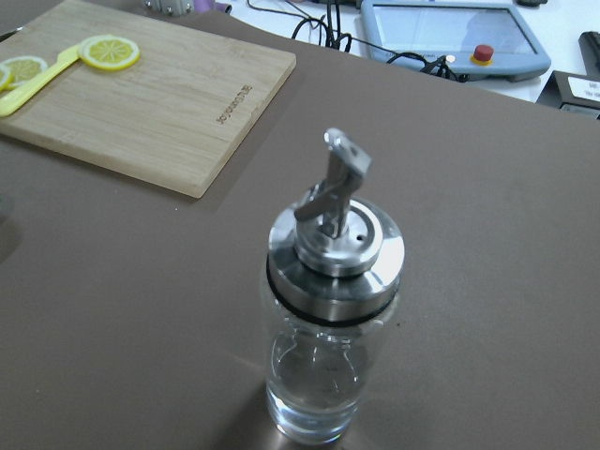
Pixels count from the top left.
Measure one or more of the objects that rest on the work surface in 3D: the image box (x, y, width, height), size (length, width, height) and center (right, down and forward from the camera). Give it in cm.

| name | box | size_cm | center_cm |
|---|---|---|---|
| glass oil dispenser bottle | [261, 128, 143, 316] | [4.9, 4.6, 20.5] | [0.9, 5.1, 19.8] |

